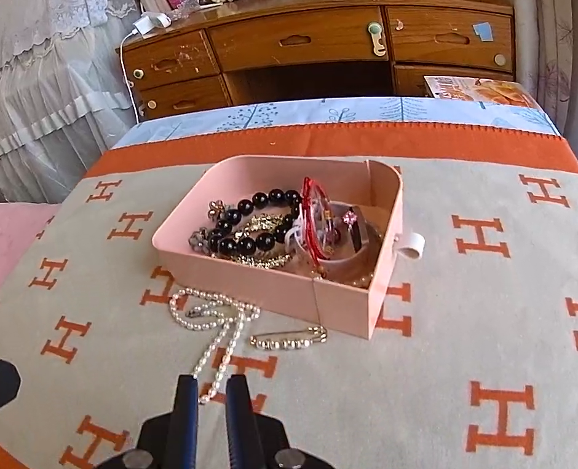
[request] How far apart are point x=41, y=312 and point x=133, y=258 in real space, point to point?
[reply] Around 115 mm.
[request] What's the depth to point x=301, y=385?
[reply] Around 222 mm.
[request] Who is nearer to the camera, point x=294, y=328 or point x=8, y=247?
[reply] Point x=294, y=328.
